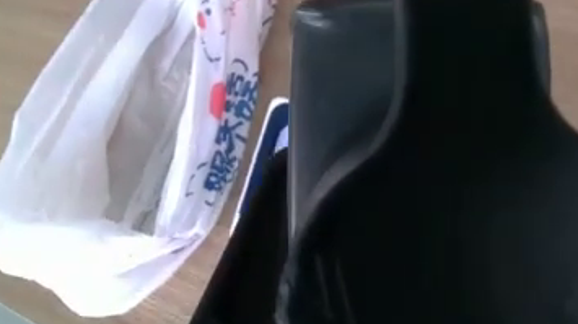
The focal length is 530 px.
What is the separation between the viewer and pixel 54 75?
1.643ft

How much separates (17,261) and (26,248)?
31 mm

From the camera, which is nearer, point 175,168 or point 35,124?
point 175,168

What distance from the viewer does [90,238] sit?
0.37 meters

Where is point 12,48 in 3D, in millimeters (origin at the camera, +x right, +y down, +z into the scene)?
(-305, -126, 623)

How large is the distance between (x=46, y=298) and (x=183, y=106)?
0.21m

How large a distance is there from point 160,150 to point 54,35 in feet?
0.74

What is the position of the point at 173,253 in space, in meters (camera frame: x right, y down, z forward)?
(-0.086, 0.069, 0.405)

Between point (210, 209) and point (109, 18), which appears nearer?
point (210, 209)

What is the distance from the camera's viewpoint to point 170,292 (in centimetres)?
43.3

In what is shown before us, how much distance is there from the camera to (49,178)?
1.505 ft

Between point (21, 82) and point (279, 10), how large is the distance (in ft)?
0.96

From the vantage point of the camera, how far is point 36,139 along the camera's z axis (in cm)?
47.0

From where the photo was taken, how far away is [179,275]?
435 mm

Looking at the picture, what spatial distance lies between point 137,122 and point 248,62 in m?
0.14

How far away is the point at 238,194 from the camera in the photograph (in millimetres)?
441

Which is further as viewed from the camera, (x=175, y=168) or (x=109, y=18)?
(x=109, y=18)

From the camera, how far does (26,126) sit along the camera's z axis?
472 mm

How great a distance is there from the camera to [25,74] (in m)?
0.60

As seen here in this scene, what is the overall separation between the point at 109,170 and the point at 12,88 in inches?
7.53

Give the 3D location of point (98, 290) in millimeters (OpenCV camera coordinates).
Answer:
(-140, 96, 401)
